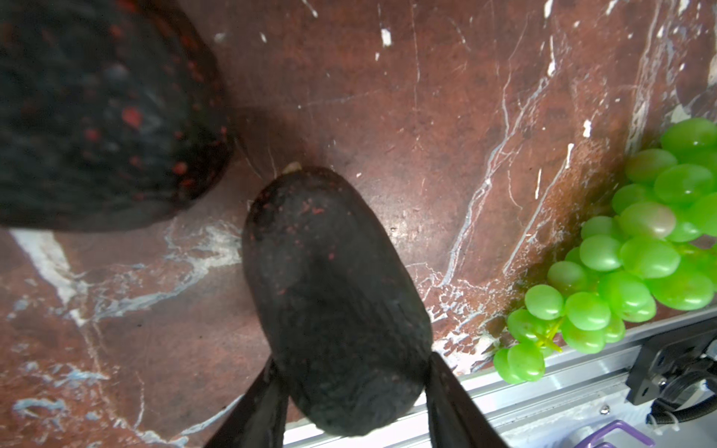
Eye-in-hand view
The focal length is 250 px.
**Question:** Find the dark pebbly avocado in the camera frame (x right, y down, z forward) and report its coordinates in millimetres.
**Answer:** (-6, 21, 69)

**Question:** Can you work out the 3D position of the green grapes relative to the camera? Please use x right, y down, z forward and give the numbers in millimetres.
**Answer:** (132, 13, 119)

